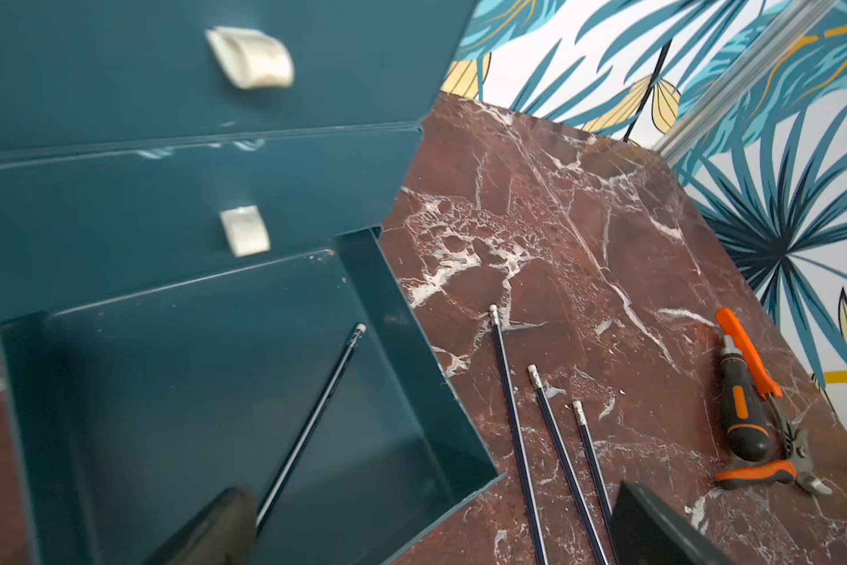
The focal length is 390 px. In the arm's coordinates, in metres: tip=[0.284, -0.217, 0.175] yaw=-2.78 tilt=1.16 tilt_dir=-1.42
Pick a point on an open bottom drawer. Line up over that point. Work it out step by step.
Open bottom drawer: at (408, 370)
Where the gripper would land: (311, 551)
Error right in the image ≈ 0.042 m
Error up in the image ≈ 0.097 m
Image right, in the arm's axes = (cos(yaw), sin(yaw)) = (cos(-2.78), sin(-2.78)) = (-0.935, -0.354)
Image up, in the arm's axes = (-sin(yaw), cos(yaw)) = (0.354, -0.935)
Move = error right · image right + error up · image up = 0.042 · (-0.935, -0.354) + 0.097 · (0.354, -0.935) = (-0.005, -0.106) m
New position = tip + move = (0.284, -0.217) + (-0.005, -0.106) = (0.279, -0.323) m
Distance to move = √((-0.005)² + (-0.106)²) = 0.106 m
Lined up to begin with (within 0.02 m)? 0.106 ≥ 0.02, so no
